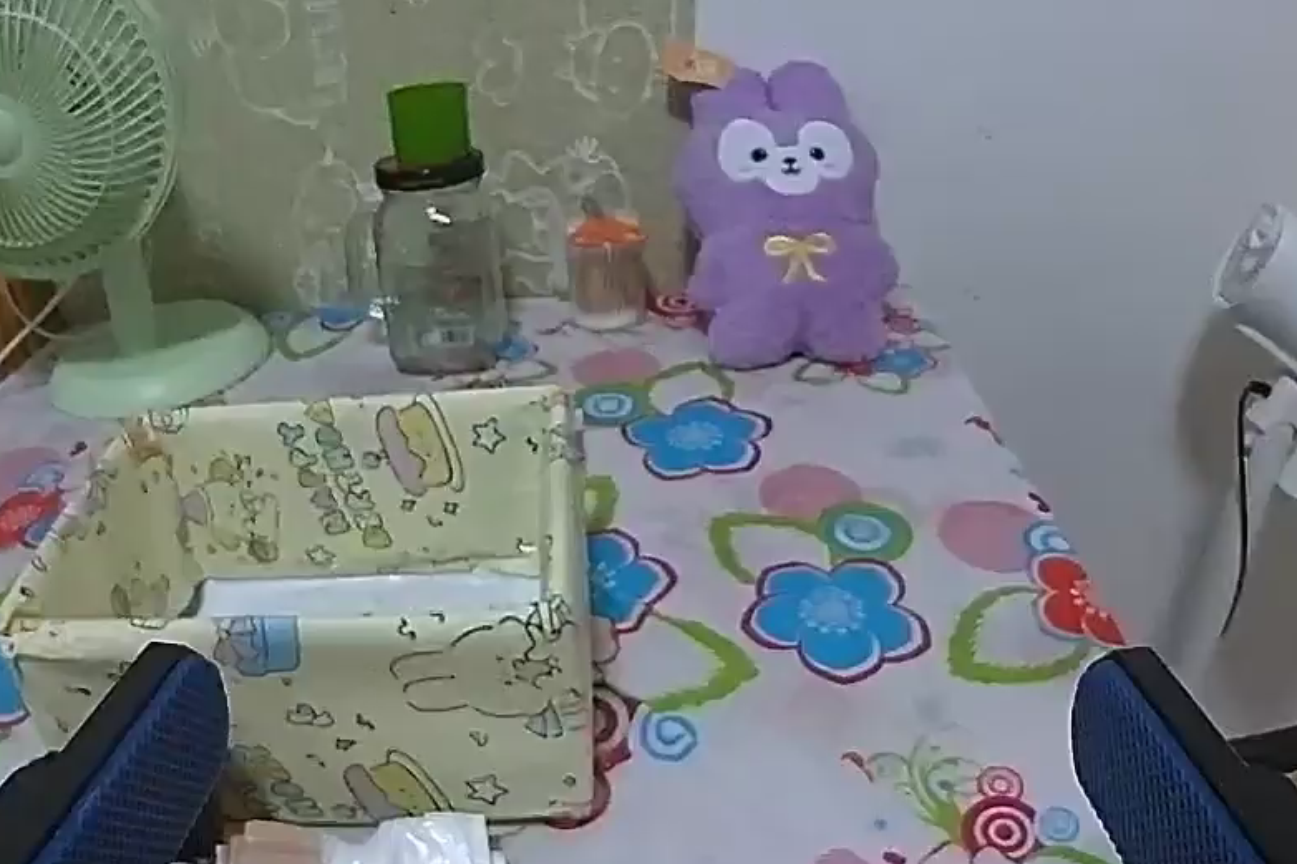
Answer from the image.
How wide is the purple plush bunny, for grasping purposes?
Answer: 117mm
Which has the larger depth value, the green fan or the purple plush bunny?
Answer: the purple plush bunny
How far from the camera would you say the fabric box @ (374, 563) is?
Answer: 439mm
